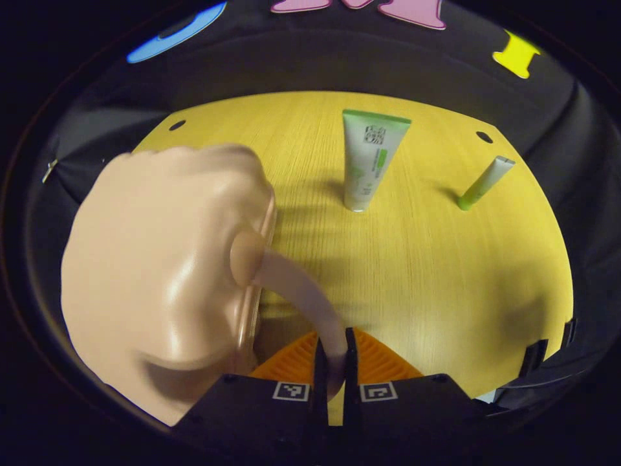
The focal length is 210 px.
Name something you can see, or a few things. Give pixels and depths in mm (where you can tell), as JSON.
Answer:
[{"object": "thinner tube", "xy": [481, 184]}, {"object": "small peach-pink suitcase", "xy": [163, 272]}, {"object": "wooden table", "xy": [442, 272], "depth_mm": 217}]

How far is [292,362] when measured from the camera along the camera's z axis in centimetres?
9.6

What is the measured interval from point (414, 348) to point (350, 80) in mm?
609

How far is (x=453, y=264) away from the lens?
22.0cm

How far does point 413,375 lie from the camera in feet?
0.233

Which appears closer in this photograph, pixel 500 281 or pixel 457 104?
pixel 500 281

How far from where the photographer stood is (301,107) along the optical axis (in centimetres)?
37.5

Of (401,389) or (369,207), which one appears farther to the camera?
(369,207)

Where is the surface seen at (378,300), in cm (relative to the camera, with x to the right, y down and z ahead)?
(7.5, 8.7, 21.3)

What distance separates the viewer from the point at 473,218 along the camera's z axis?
0.799 feet

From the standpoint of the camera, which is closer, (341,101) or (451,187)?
(451,187)

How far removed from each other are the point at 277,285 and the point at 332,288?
0.419ft

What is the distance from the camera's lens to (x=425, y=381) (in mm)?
59

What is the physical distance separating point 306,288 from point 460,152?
1.357 ft

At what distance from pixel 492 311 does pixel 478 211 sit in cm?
17.9

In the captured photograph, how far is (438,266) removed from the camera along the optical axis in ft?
0.727

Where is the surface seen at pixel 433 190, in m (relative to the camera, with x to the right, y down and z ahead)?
(0.184, -0.075, 0.269)

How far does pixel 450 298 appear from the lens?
0.659 ft
